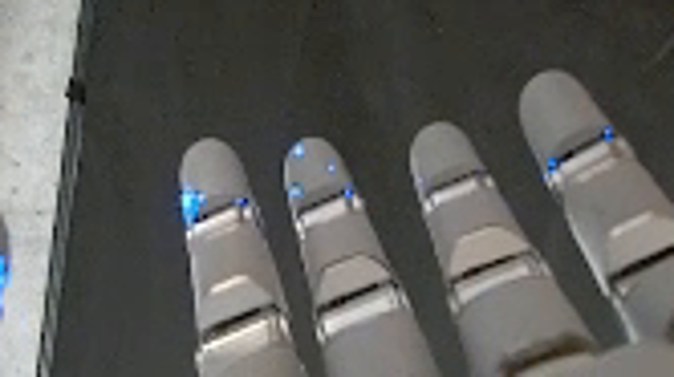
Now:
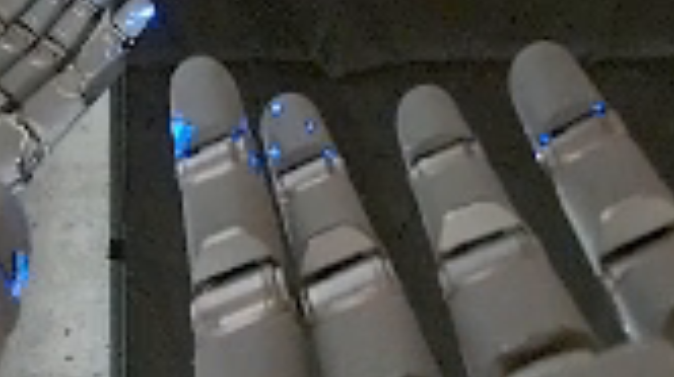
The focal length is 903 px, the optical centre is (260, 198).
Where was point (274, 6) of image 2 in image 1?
out of view
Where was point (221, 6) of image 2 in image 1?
out of view
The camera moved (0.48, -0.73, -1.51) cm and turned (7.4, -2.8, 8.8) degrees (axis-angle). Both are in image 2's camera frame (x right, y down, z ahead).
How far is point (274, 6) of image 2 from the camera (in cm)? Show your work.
Match in image 1: out of view, so can't triangulate
Depth ≈ 88.3 cm
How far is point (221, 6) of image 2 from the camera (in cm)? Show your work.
Match in image 1: out of view, so can't triangulate
Depth ≈ 95.1 cm
